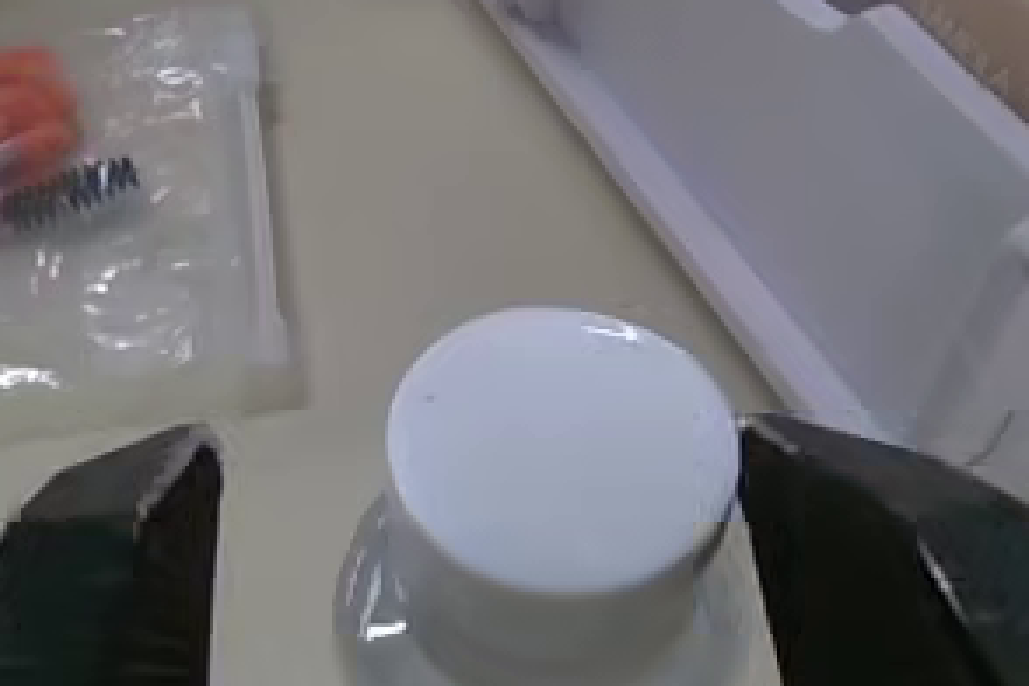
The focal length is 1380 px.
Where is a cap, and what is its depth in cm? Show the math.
Position in the image: (561, 449)
Edge pixels: (563, 309), (563, 659)
Apparent span = 659 − 309 = 350 px
True span ≈ 2.4 cm
Distance = focal length × true span ÷ apparent span = 1380 × 2.4 ÷ 350 = 9.5 cm
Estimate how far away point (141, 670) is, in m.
0.07
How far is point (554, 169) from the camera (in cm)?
25.0
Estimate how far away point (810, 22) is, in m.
0.18
